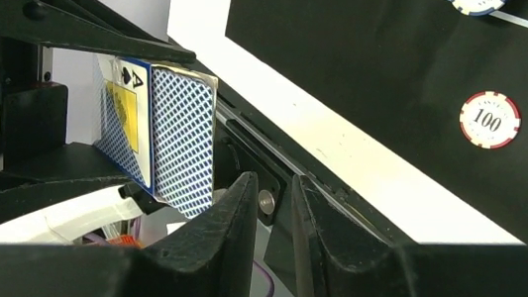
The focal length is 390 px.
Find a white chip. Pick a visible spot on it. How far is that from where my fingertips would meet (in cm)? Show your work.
Where the fingertips would meet: at (274, 181), depth ≈ 14.9 cm
White chip: at (489, 116), depth ≈ 26.7 cm
Ahead = object depth - fingertip depth = 26.7 - 14.9 = 11.8 cm
Right of the fingertips ≈ 14.6 cm
Down from the fingertips ≈ -3.0 cm
Distance = sqrt(ahead^2 + right^2 + down^2) = sqrt(11.8^2 + 14.6^2 + (-3.0)^2) = 19.0 cm
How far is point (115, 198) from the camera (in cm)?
39.4
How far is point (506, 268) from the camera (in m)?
0.033
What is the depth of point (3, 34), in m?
0.164
